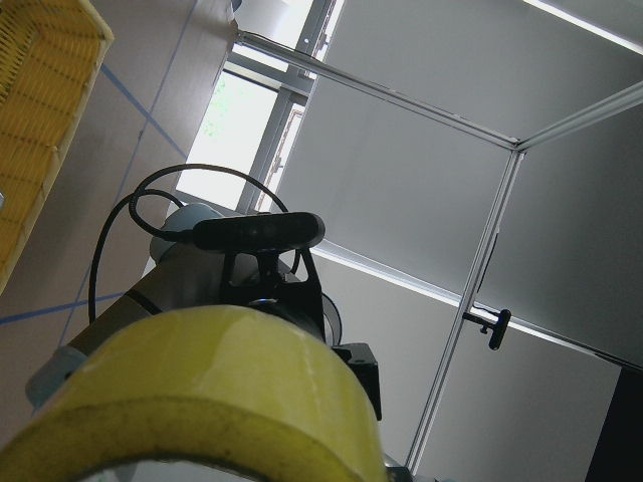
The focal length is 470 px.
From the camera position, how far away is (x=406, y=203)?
100.20 inches

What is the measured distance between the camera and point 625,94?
3.169 feet

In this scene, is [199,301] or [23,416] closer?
[199,301]

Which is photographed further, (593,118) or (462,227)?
(462,227)

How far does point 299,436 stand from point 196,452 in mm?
24

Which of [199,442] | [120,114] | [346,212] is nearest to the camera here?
[199,442]

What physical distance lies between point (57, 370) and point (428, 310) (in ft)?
7.620

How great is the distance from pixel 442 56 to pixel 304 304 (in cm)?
254.7

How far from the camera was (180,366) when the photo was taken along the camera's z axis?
0.116 metres

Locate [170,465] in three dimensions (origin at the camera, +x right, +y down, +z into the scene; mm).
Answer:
(-34, 50, 105)

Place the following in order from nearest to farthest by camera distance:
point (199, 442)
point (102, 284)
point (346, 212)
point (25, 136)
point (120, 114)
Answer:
point (199, 442), point (25, 136), point (120, 114), point (102, 284), point (346, 212)

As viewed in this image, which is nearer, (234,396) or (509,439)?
(234,396)

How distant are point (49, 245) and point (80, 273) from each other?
0.548ft

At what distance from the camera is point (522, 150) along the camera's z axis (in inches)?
54.26

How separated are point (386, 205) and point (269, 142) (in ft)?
2.572

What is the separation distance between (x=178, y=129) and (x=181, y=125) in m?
0.022

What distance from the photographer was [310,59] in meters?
1.324

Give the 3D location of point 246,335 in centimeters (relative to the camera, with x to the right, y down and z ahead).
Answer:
(-2.1, 2.7, 13.3)

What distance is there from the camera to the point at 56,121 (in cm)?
51.7

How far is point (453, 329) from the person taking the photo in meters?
1.398

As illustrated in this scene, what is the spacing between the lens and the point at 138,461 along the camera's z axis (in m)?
0.106

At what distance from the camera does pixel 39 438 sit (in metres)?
0.106

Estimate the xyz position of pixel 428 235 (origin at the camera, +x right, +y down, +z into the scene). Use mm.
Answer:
(586, -41, 2558)
